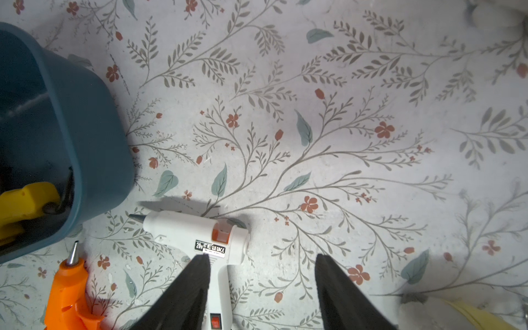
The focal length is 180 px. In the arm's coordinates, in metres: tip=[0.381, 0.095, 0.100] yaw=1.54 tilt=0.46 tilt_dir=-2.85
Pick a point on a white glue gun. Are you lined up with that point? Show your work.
White glue gun: pixel (198, 235)
Spot straight below the gripper: (276, 214)
Gap right in the picture ≈ -0.071 m
Gap up in the picture ≈ -0.016 m
Picture right, in the arm's axes = (cos(yaw), sin(yaw)) = (cos(1.54), sin(1.54)) = (0.031, 1.000)
Picture up, in the arm's axes = (-sin(yaw), cos(yaw)) = (-1.000, 0.031)
Move = gap right · picture right + gap up · picture up = -0.071 · (0.031, 1.000) + (-0.016) · (-1.000, 0.031) = (0.014, -0.071) m
New position = tip + move = (0.381, 0.095) + (0.014, -0.071) = (0.395, 0.024) m
Distance to move = √(0.014² + (-0.071)²) = 0.072 m
Lined up (within 0.02 m)? 0.072 ≥ 0.02, so no
